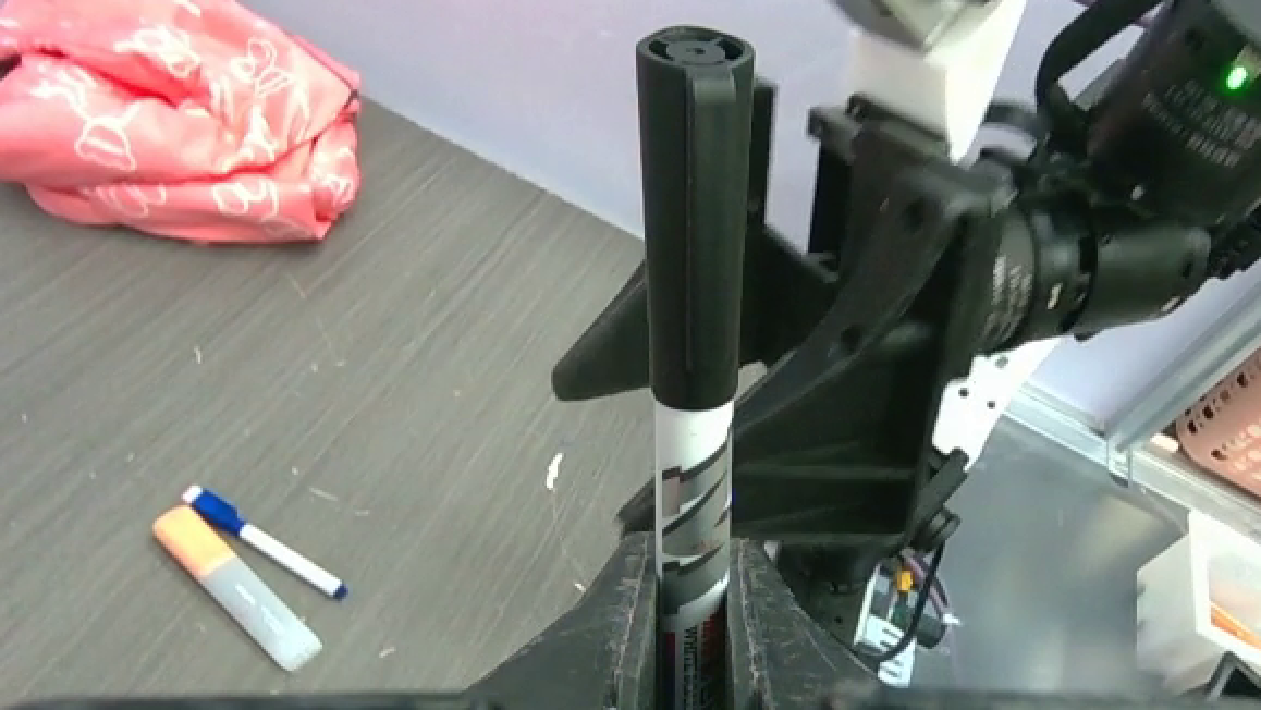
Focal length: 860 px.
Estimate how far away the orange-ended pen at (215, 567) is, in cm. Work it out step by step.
Physical size ~ 11.9 cm
Endpoints: (162, 514), (309, 660)
Size in pixels = sqrt((309 - 162)**2 + (660 - 514)**2) = 207 px
Distance from the camera = focal length * physical size / size in pixels = 860 * 11.9 / 207 = 49.4 cm
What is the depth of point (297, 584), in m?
0.495
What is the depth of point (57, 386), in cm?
52.0
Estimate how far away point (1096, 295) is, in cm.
26.2
